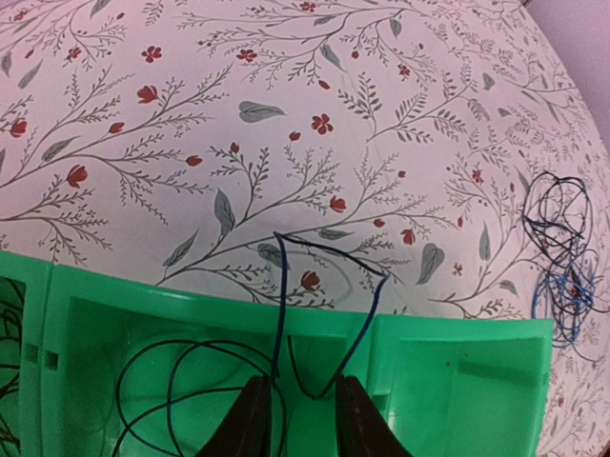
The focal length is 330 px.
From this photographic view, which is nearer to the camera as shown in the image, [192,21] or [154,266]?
[154,266]

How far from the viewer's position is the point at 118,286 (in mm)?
97

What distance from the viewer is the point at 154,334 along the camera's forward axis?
0.16m

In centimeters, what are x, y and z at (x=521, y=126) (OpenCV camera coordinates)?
(24.0, -10.8, 28.9)

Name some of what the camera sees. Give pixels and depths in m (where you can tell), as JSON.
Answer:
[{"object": "bin", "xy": [462, 386], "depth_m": 0.191}, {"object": "thin blue-and-black cable", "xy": [284, 282]}]

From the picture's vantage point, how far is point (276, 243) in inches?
7.72

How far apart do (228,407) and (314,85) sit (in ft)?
0.75

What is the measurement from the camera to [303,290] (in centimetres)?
19.3

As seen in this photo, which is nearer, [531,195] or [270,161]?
[270,161]

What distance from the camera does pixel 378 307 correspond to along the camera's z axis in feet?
0.66

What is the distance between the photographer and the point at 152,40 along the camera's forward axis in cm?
20.9

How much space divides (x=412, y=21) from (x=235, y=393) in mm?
368

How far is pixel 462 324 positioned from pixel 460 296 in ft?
0.35

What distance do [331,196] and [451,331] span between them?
0.387 feet

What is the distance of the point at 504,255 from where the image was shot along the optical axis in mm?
239

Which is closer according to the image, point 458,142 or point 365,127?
point 365,127

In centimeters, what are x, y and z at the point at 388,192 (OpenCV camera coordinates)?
(6.1, -2.2, 22.3)

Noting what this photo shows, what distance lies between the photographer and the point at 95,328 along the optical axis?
11.3 cm
